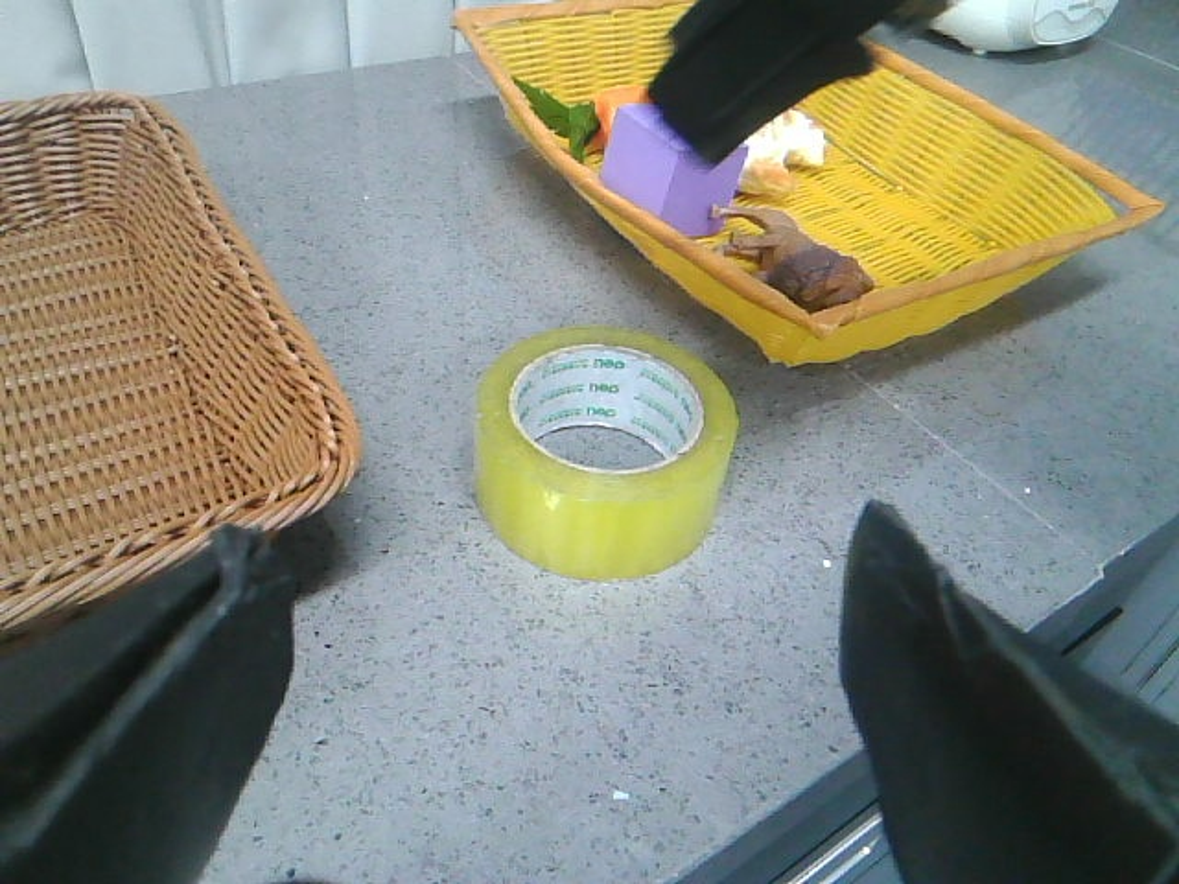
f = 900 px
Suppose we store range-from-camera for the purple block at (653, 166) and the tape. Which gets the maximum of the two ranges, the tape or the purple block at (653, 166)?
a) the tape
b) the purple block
b)
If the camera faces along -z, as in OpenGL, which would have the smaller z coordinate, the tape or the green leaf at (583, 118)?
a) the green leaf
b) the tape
a)
